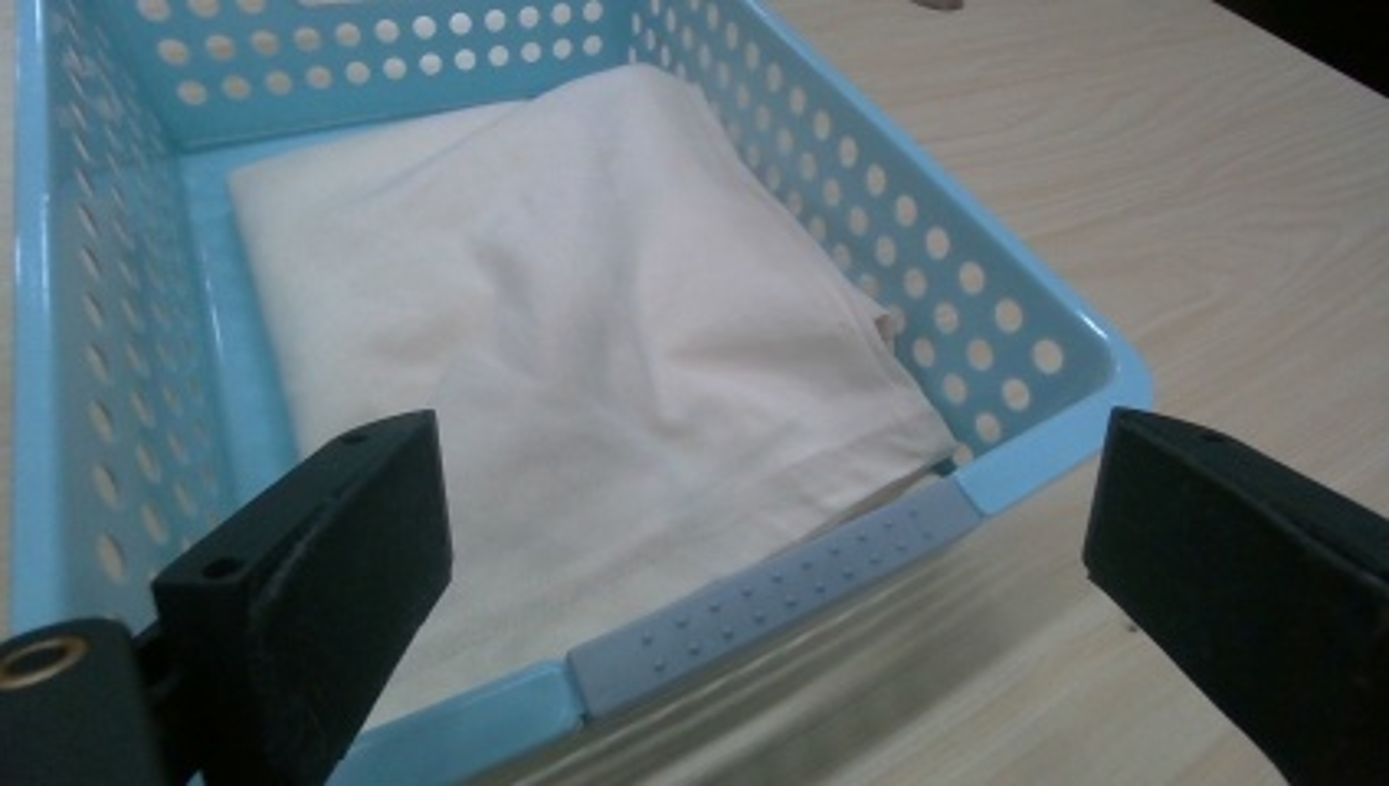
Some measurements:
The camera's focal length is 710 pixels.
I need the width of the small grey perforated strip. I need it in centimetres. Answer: Roughly 1.0 centimetres.
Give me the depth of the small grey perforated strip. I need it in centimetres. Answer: Roughly 11.7 centimetres.
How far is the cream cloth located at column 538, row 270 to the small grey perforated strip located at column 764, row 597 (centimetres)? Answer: Roughly 13.4 centimetres.
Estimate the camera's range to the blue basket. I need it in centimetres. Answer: Roughly 26.6 centimetres.
